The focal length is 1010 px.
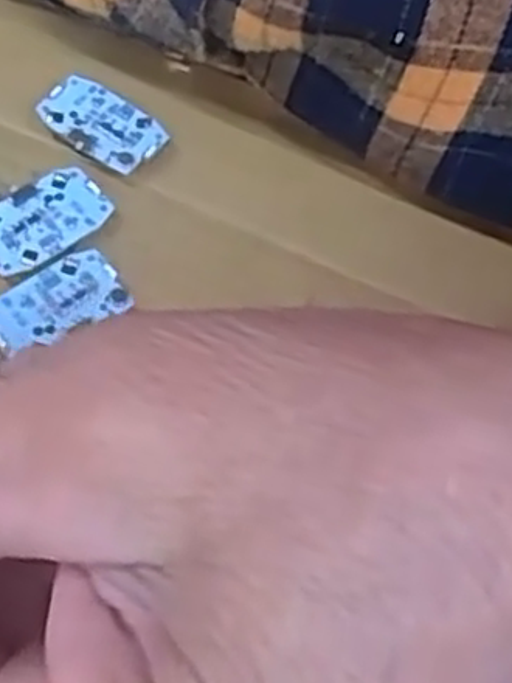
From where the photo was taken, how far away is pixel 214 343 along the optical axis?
117mm

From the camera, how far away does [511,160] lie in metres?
0.223

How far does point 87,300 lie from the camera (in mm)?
211

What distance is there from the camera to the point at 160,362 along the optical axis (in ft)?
0.373

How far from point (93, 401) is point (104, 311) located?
100 mm

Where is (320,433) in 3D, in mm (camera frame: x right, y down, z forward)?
(7, 10, 113)

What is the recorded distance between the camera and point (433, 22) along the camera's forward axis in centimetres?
19.9

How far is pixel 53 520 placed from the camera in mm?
114

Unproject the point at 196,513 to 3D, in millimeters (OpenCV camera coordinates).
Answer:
(-7, 18, 110)

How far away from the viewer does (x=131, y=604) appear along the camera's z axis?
114 mm

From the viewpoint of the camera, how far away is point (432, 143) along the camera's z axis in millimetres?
223

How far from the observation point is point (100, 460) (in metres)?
0.111

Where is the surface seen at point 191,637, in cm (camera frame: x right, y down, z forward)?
(-0.7, 2.9, 10.5)
